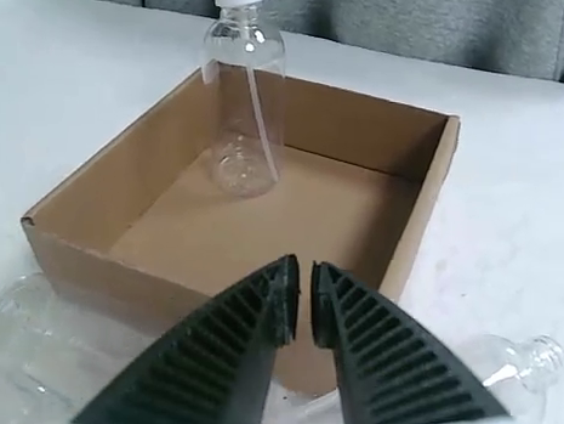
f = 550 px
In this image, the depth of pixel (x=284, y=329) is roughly 13 centimeters.
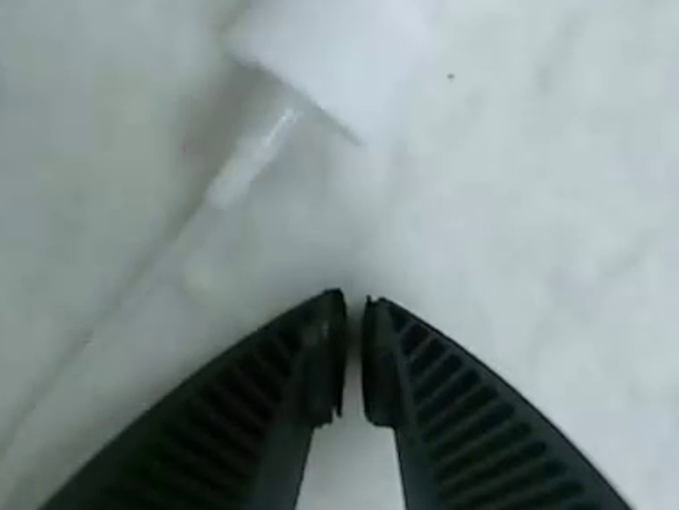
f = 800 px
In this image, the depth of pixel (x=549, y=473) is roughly 10 centimeters.
